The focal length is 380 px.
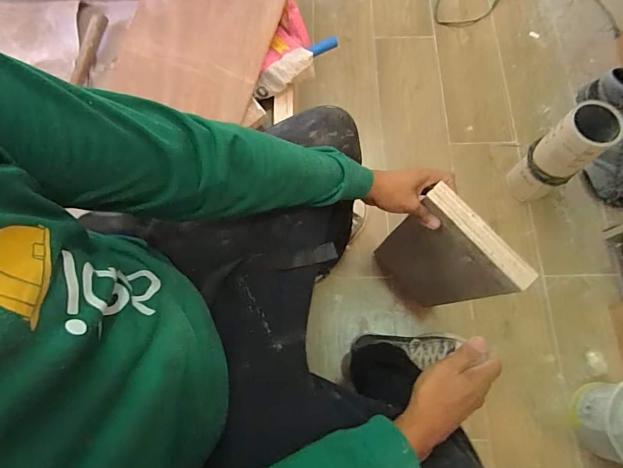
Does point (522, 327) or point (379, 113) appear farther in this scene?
point (379, 113)

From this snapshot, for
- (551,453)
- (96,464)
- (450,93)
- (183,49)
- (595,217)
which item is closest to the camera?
(96,464)

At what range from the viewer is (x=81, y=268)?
0.30 metres

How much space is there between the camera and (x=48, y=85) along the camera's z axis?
0.27 m

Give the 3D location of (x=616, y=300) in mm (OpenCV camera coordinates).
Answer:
(814, 177, 998)

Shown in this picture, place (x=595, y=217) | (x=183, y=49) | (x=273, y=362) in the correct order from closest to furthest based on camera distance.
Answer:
1. (x=273, y=362)
2. (x=183, y=49)
3. (x=595, y=217)

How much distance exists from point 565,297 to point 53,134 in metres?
1.16

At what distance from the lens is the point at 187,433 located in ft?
1.16

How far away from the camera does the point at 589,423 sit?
846 mm

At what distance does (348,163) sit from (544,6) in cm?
130.6

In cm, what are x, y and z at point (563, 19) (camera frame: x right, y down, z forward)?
(88.1, -74.8, 130.7)

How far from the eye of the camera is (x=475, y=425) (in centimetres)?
91.9

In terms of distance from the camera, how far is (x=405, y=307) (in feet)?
3.28

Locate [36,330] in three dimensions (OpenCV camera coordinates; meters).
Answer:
(-0.171, 0.060, 0.242)

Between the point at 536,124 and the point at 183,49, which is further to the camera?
the point at 536,124

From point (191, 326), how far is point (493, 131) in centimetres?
110.3

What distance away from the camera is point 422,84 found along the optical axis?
120.2 centimetres

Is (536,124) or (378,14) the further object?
(378,14)

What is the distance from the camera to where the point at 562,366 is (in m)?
0.95

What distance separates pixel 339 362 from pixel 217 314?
21.96 inches

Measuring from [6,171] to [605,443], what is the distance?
1.17m

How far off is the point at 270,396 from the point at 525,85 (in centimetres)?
125.4

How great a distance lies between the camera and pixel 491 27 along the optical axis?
1.29 m
